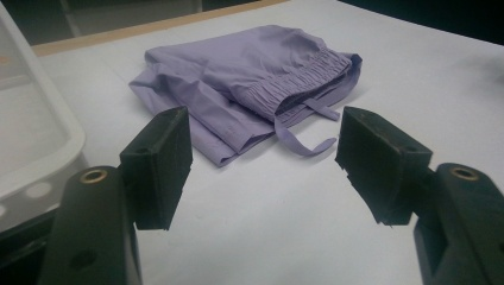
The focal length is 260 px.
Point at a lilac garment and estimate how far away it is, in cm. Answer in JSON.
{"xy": [254, 77], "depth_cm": 24.9}
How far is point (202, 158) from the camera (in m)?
0.212
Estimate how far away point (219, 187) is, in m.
0.191
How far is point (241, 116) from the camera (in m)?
0.230
